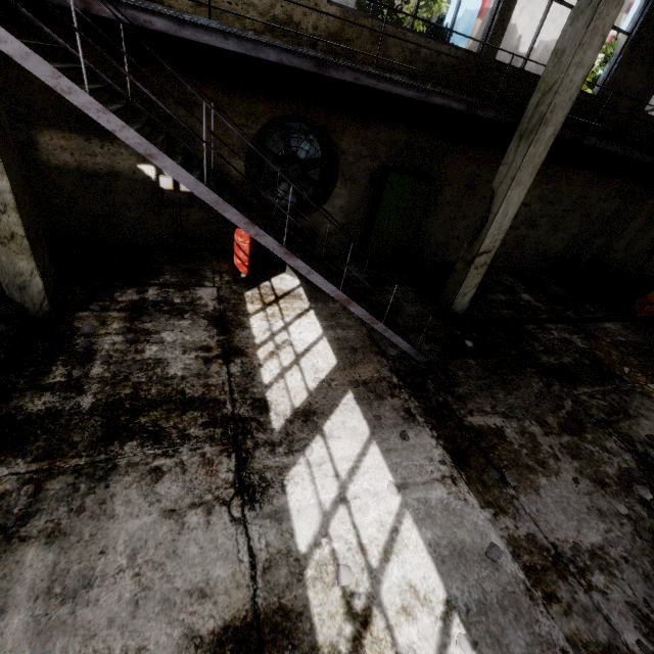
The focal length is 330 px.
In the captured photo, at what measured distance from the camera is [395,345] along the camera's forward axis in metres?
6.30

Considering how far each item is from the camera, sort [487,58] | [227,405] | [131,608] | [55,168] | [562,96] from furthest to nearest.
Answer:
[487,58] > [55,168] > [562,96] > [227,405] > [131,608]

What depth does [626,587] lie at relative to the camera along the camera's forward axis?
11.5ft

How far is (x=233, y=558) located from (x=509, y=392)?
16.6 feet

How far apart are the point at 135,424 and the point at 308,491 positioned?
7.21ft

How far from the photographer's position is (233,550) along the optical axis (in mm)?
3072

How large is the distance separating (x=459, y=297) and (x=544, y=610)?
5.58 meters

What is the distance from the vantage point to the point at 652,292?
9305 millimetres

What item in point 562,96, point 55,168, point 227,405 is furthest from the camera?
point 55,168

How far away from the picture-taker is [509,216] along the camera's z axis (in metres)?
6.50

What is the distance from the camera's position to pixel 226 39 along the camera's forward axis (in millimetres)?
4180

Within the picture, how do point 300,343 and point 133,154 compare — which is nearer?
point 300,343

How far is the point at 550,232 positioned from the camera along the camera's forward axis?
11305 millimetres

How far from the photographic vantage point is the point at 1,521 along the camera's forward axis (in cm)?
290

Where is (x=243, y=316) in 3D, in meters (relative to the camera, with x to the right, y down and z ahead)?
(-1.55, -0.20, 6.10)

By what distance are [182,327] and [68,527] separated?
123 inches

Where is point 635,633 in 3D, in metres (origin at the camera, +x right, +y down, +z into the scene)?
(2.99, 2.97, 3.17)

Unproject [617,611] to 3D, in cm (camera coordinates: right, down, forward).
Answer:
(293, 287, 330)

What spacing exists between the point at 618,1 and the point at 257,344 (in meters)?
7.41

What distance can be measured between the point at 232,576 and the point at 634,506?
16.9 feet

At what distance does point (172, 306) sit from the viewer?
5.92 metres

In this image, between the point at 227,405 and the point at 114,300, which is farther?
the point at 114,300

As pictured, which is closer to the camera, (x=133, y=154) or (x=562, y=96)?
(x=562, y=96)
